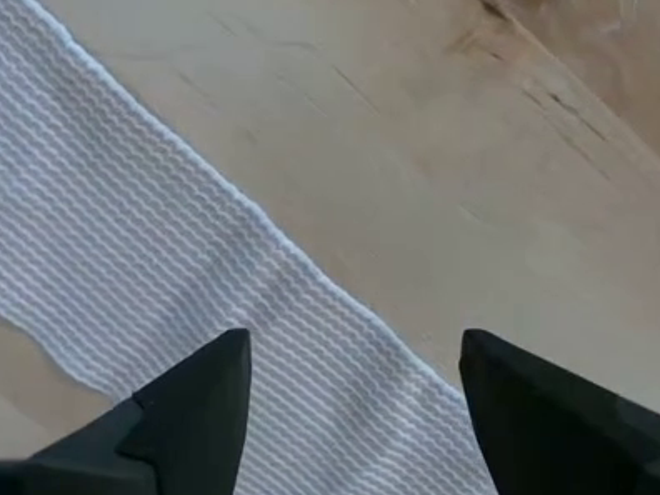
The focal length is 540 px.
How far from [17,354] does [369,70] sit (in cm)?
13.1

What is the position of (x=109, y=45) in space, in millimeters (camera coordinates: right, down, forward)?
(-58, -53, 139)

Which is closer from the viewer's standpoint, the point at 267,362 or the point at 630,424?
the point at 630,424

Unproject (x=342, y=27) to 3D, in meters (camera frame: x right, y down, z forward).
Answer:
(0.003, -0.056, 0.140)

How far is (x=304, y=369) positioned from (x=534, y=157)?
0.09m

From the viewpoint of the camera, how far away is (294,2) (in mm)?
138

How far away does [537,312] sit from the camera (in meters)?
0.16

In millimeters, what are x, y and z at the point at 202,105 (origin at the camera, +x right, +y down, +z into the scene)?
(-34, -38, 143)

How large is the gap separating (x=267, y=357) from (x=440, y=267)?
0.06 meters

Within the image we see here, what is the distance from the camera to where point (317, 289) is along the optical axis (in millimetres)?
154

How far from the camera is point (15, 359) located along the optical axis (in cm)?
15.7

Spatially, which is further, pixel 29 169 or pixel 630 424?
pixel 29 169

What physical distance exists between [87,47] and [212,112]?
0.119 feet

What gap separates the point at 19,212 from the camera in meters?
0.15

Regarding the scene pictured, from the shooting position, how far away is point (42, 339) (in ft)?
0.51

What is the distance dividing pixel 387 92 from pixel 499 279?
60mm

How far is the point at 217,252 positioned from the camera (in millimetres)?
151

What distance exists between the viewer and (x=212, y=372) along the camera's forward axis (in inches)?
3.28

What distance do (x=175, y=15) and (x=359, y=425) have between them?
12.6 centimetres

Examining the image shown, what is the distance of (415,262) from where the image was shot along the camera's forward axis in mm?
153
